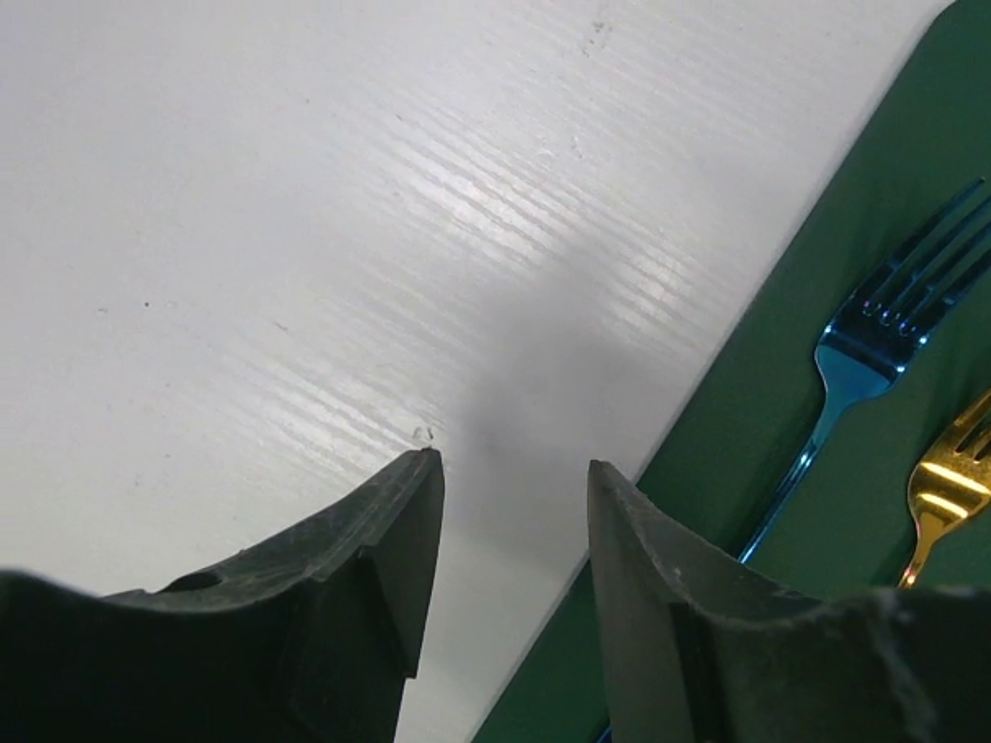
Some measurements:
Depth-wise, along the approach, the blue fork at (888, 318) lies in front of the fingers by 3.9 centimeters.
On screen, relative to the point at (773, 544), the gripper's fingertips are higher.
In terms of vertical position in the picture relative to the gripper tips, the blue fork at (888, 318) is further up.
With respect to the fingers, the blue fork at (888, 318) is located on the right.
